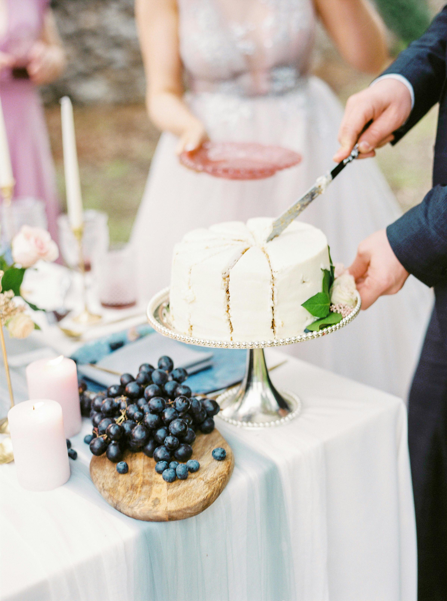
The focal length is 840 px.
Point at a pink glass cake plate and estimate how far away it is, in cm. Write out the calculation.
Pixel: (239, 159)
Edges: (178, 158), (300, 160)
Apparent size = sqrt((300 - 178)**2 + (160 - 158)**2) = 122 px
Real size ~ 22.3 cm
Distance = focal length * real size / apparent size = 840 * 22.3 / 122 = 153.5 cm
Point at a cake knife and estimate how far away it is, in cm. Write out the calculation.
Pixel: (311, 193)
Edges: (267, 241), (372, 119)
Apparent size = sqrt((372 - 267)**2 + (241 - 119)**2) = 161 px
Real size ~ 20.9 cm
Distance = focal length * real size / apparent size = 840 * 20.9 / 161 = 109.0 cm
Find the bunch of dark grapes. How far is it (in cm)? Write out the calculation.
Pixel: (151, 418)
Edges: (93, 423), (217, 412)
Apparent size = sqrt((217 - 93)**2 + (423 - 412)**2) = 124 px
Real size ~ 14.2 cm
Distance = focal length * real size / apparent size = 840 * 14.2 / 124 = 96.2 cm
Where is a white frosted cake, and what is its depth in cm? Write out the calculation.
Pixel: (246, 280)
Edges: (169, 298), (328, 261)
Apparent size = sqrt((328 - 169)**2 + (298 - 261)**2) = 163 px
Real size ~ 19.9 cm
Distance = focal length * real size / apparent size = 840 * 19.9 / 163 = 102.6 cm
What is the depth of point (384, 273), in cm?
114.4
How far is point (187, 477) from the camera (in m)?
0.921
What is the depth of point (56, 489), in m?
0.946
